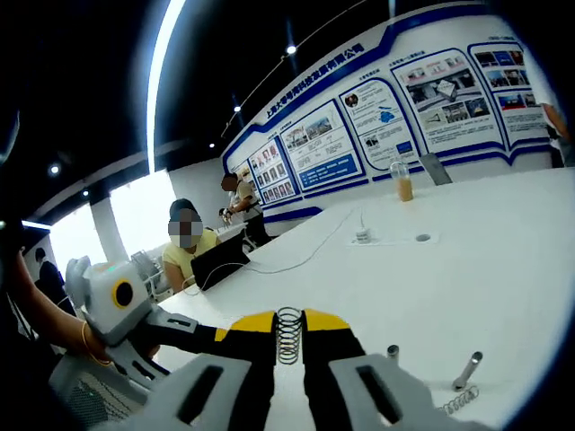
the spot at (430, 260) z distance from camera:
28.9 centimeters.
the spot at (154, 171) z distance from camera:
361.0 centimeters.
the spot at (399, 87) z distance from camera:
137.0 centimeters.
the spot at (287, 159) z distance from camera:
302.1 centimeters.
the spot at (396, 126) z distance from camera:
162.8 centimeters.
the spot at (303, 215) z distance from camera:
336.6 centimeters.
